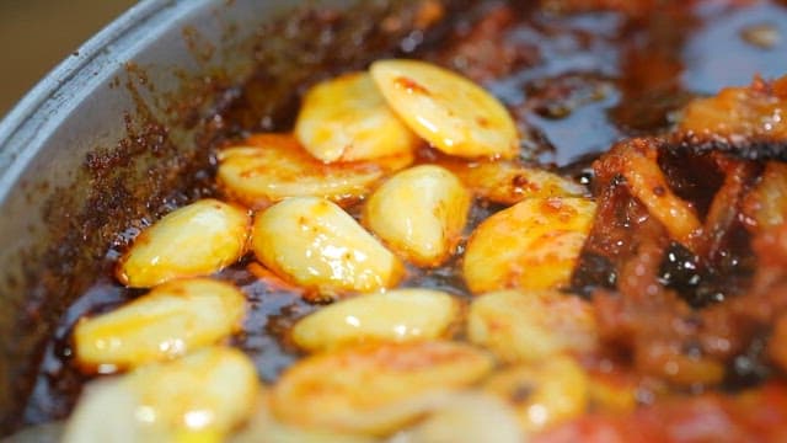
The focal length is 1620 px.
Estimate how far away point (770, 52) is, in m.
0.31
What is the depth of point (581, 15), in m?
0.32
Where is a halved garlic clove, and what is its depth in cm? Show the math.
Pixel: (374, 385)
Endpoints: (271, 403), (490, 361)
Apparent span = √((490 − 271)² + (403 − 361)²) = 223 px
Actual span ≈ 3.0 cm
Distance = focal length × actual span ÷ apparent span = 1620 × 3.0 ÷ 223 = 21.8 cm
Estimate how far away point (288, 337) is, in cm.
23.7
